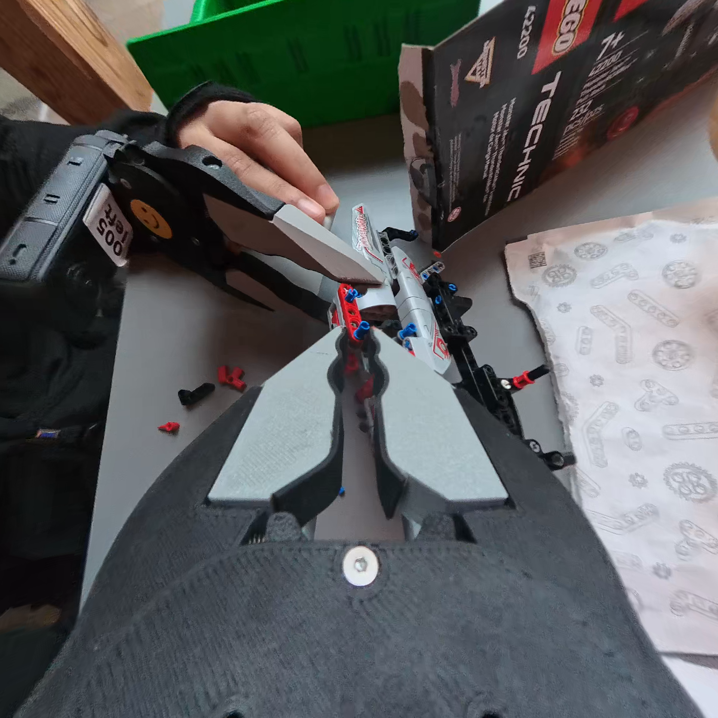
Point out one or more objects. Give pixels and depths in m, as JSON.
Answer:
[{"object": "green bin", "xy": [310, 50], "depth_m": 0.238}, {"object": "model", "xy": [411, 310], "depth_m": 0.156}, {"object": "dark lego box", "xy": [544, 97], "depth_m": 0.164}, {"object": "printed paper bag", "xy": [641, 388], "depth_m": 0.181}]

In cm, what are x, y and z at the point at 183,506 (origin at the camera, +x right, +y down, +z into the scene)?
(-3.6, 3.0, 6.2)

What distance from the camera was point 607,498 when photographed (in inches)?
6.92

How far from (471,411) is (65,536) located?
1.433ft

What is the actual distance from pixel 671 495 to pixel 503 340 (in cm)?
12.3

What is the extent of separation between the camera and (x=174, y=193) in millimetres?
157

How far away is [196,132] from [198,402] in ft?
0.67

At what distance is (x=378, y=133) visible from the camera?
0.950 ft

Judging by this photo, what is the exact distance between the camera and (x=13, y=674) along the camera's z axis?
1.112ft

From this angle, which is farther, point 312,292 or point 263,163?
point 312,292

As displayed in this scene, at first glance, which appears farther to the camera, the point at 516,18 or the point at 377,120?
the point at 377,120

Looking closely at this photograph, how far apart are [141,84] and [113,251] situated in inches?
39.89

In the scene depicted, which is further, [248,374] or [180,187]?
[248,374]

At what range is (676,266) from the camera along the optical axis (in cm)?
18.7

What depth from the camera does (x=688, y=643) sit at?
0.16 m

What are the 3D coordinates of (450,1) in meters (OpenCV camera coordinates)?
(0.062, -0.243, 0.205)

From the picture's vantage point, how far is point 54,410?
29.6 cm

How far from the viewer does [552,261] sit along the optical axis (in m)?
0.22
